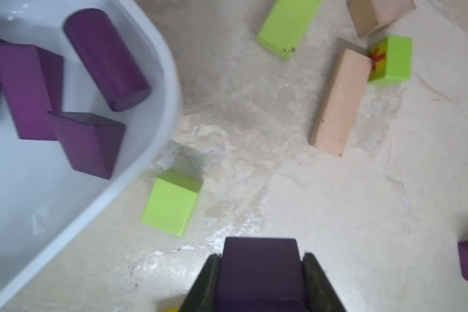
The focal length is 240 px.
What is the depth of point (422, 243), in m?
0.205
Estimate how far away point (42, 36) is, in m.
0.179
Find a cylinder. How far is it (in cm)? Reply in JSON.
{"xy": [98, 44], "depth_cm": 15.4}
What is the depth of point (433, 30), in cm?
20.4
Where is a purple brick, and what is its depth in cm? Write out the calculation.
Location: (28, 67)
Opposite edges: (21, 138), (26, 44)
Size in pixels = √((26 - 21)² + (138 - 44)²) = 94 px
Physical size ≈ 6.3 cm
Depth = focal length · physical size / size in pixels = 240 · 6.3 / 94 = 16.1 cm
